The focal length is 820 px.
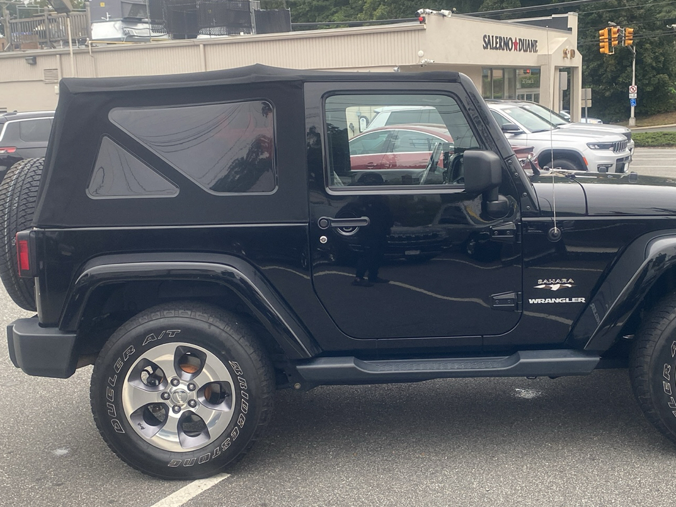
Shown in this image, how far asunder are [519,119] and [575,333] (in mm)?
12235

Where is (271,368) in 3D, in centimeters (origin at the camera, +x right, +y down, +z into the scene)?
(-33, 57, 409)

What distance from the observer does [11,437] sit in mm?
4779

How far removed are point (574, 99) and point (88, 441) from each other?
35377mm

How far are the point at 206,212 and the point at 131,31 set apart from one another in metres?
30.2

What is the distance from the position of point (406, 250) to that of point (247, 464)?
1.37 meters

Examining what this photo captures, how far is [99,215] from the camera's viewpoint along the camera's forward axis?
13.2 ft

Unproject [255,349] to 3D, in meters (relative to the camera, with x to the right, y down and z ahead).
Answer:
(-0.40, 0.47, 3.99)

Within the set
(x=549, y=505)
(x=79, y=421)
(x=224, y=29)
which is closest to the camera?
(x=549, y=505)

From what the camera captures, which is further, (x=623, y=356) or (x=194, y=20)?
(x=194, y=20)

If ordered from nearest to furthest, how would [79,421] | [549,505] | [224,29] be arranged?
[549,505] < [79,421] < [224,29]

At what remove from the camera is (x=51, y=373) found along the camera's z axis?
13.5 feet

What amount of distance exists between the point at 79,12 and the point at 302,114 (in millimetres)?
36419

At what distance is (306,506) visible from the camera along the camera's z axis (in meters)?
3.73

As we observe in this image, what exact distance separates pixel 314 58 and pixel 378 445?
2388cm

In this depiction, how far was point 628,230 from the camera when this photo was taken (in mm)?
3922

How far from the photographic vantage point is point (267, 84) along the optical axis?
3988 millimetres

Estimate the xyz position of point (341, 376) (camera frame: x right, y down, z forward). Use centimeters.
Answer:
(2, 60, 400)

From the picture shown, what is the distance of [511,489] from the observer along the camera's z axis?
373 centimetres

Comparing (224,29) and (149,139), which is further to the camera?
(224,29)

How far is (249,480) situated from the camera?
4044 mm

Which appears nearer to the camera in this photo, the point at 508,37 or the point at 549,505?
the point at 549,505

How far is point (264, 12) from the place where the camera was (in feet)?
100
